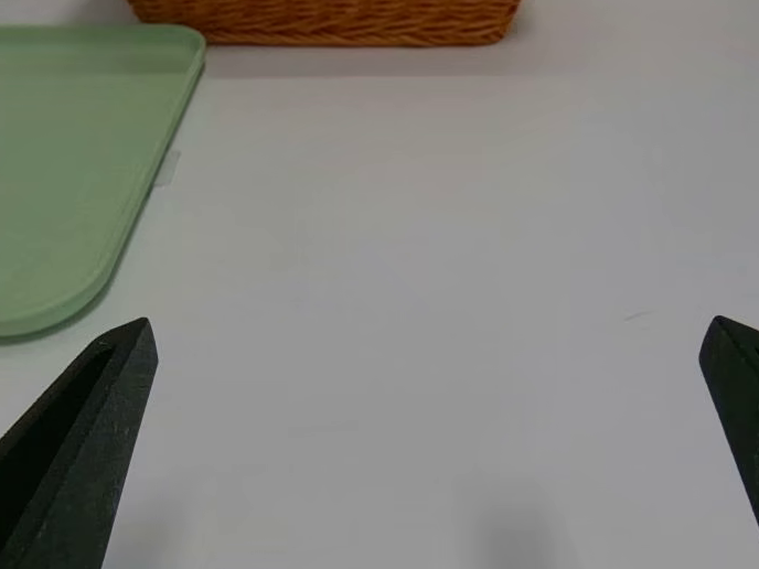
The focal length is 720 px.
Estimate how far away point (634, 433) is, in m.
0.22
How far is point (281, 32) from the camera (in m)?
0.44
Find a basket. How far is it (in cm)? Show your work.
Position in the image: (253, 7)
Edges: (134, 8), (516, 8)
Apparent span = 516 − 134 = 382 px
Real span ≈ 22.6 cm
Depth = focal length × real span ÷ apparent span = 720 × 22.6 ÷ 382 = 42.6 cm
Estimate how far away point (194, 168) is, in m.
0.34
